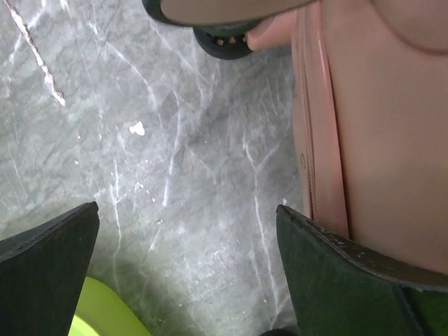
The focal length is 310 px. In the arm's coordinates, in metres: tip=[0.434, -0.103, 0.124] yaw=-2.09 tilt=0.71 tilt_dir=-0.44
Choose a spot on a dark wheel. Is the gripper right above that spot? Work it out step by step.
Dark wheel: pixel (227, 48)
Going straight down, the gripper lands at: (201, 171)
Offset right in the picture ~ 0.019 m
Offset up in the picture ~ 0.096 m
Picture right, in the arm's axes = (cos(yaw), sin(yaw)) = (cos(-2.09), sin(-2.09)) = (-0.496, -0.868)
Picture up, in the arm's axes = (-sin(yaw), cos(yaw)) = (0.868, -0.496)
Move = offset right * picture right + offset up * picture up = 0.019 * (-0.496, -0.868) + 0.096 * (0.868, -0.496) = (0.074, -0.064) m
New position = tip + move = (0.434, -0.103) + (0.074, -0.064) = (0.508, -0.167) m
Length of the move = sqrt(0.074**2 + (-0.064)**2) = 0.098 m
Lined up (within 0.02 m)? 0.098 >= 0.02, so no
